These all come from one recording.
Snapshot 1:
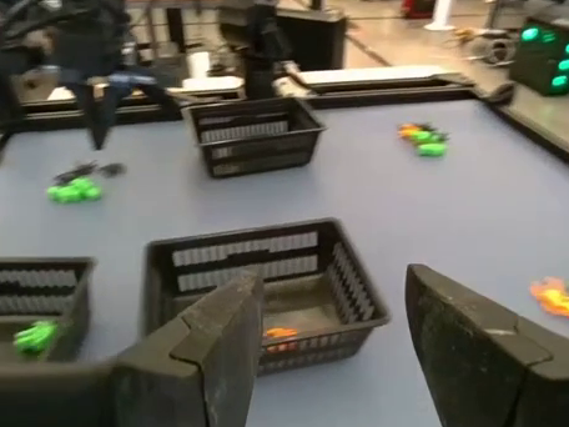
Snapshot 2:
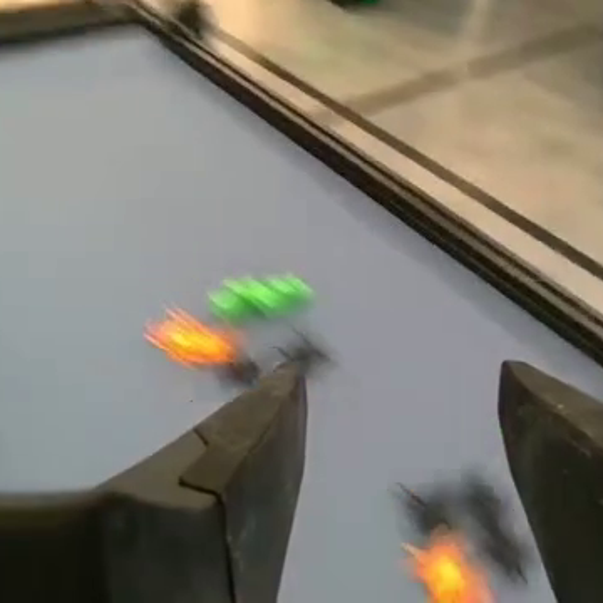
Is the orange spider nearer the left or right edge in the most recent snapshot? Left.
